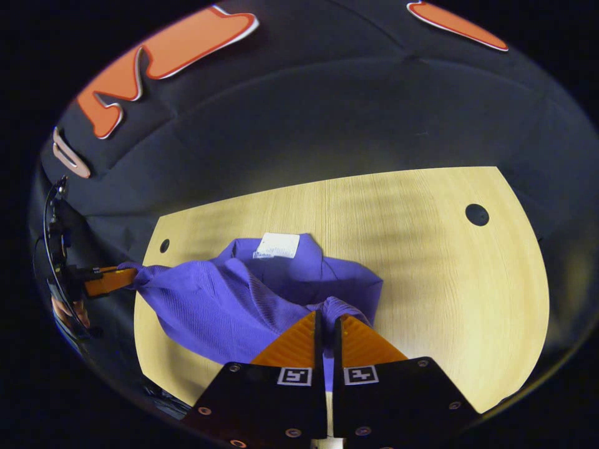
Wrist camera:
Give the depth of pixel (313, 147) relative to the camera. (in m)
0.323 metres
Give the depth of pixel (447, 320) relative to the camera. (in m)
0.203 metres
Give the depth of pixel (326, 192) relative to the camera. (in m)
0.427 metres
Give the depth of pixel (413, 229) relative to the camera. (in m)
0.314 metres
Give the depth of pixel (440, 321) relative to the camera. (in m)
0.208 metres
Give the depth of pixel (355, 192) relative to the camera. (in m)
0.401 metres
